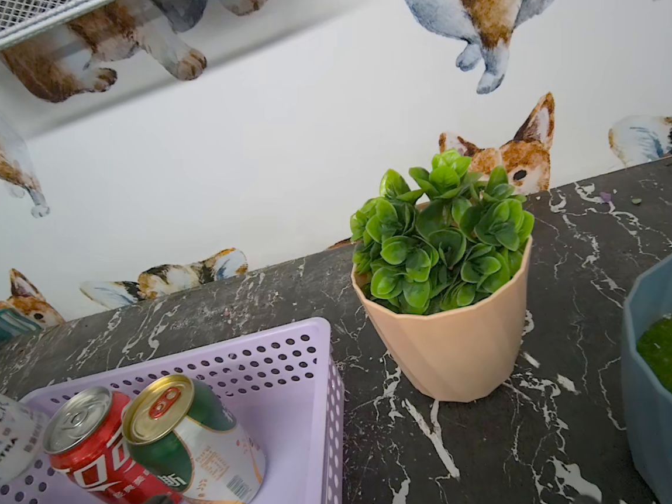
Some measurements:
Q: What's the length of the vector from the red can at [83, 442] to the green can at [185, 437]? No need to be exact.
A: 8 cm.
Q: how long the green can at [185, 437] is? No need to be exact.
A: 12 cm.
